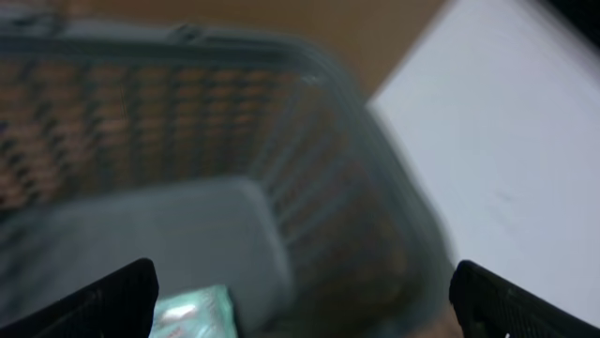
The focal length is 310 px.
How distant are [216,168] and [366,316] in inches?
11.76

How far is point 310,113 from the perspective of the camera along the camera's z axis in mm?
376

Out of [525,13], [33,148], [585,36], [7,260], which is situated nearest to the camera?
[33,148]

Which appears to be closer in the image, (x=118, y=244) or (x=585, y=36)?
(x=118, y=244)

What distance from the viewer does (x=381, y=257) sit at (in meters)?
0.301

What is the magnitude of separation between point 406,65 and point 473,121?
20.0 centimetres

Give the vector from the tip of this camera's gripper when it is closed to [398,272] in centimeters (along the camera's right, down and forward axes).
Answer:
(8.8, 5.9, 17.6)

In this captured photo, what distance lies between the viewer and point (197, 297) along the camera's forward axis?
1.187 ft

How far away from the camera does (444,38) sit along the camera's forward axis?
1.943ft

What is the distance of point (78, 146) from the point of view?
322 mm

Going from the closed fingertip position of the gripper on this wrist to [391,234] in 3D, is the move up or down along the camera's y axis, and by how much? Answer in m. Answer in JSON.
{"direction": "down", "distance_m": 0.028}

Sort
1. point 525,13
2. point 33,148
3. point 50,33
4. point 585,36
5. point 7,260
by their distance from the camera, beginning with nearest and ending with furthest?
point 50,33 → point 33,148 → point 7,260 → point 585,36 → point 525,13

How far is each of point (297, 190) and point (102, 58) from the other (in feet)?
0.859

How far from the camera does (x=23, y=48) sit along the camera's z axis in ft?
0.750

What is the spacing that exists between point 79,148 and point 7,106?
73 millimetres

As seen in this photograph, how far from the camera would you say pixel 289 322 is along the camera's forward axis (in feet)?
1.208

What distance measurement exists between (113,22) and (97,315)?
0.262 meters

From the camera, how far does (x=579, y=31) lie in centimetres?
45.0

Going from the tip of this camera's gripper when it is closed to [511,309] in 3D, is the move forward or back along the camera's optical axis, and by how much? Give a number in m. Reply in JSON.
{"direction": "back", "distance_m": 0.027}

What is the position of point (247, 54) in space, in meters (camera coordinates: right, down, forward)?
(-0.058, -0.120, 0.318)

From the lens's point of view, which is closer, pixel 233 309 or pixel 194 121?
pixel 194 121

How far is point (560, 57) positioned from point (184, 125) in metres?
0.545

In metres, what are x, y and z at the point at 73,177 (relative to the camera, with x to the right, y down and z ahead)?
(-0.268, 0.010, 0.354)

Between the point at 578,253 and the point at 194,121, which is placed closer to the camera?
the point at 194,121

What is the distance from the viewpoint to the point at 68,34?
23.5cm

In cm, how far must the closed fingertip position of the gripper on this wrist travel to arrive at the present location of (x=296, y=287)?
35.9

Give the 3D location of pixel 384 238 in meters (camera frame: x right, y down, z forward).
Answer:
(0.081, 0.068, 0.298)
